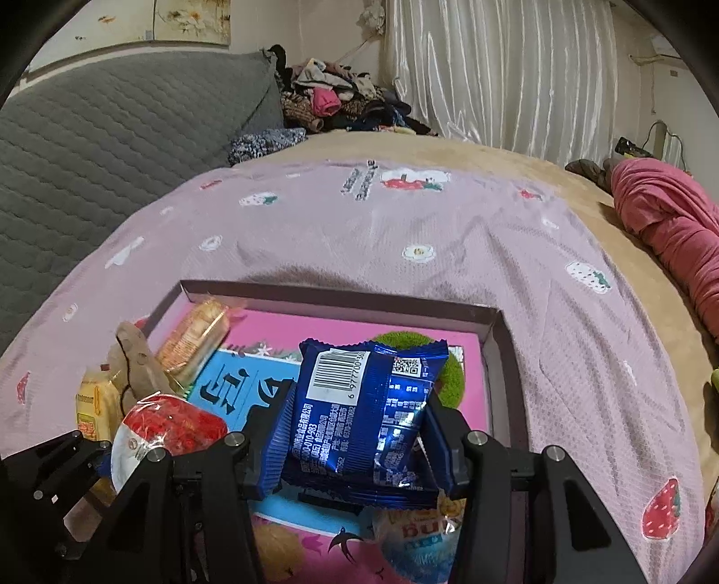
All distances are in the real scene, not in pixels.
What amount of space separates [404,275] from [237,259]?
0.190m

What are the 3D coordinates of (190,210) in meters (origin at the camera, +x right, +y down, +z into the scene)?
(-0.324, -0.202, 0.438)

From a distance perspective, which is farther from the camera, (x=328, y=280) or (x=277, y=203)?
(x=277, y=203)

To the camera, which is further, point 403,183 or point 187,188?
point 187,188

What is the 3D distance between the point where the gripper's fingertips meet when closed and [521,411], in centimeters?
10.3

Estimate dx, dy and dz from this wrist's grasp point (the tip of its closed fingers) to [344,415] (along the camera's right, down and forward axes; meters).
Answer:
(-0.006, 0.002, -0.030)

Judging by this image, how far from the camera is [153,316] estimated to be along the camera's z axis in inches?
8.32

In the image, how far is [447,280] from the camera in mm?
255

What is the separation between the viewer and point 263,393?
0.185 meters

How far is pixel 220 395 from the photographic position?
18.4 centimetres

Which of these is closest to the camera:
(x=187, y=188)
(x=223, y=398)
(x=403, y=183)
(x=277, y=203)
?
(x=223, y=398)

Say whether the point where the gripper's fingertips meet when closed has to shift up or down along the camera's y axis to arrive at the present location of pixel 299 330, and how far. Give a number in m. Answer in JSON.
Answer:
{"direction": "up", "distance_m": 0.022}

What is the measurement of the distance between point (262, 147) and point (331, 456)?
1.083 m

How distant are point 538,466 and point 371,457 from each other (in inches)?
2.33

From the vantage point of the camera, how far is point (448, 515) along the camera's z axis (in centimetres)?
8.5

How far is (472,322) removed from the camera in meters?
0.208

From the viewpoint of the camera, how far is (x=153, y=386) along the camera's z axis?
12.7 cm

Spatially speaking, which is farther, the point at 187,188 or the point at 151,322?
the point at 187,188

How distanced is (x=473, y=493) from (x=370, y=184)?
49.9 centimetres

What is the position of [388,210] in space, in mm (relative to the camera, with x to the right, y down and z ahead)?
(44, -148, 374)

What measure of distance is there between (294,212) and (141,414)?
0.346 metres

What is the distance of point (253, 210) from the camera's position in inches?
15.81

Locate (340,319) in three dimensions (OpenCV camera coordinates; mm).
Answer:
(-14, 4, 231)

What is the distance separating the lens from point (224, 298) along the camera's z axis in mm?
239

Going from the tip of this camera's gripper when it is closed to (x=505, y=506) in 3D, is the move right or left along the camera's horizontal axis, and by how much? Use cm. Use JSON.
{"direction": "right", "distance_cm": 3.5}

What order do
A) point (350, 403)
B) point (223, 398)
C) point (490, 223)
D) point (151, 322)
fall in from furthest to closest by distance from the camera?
point (490, 223), point (151, 322), point (223, 398), point (350, 403)

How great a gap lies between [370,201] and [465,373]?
1.023 ft
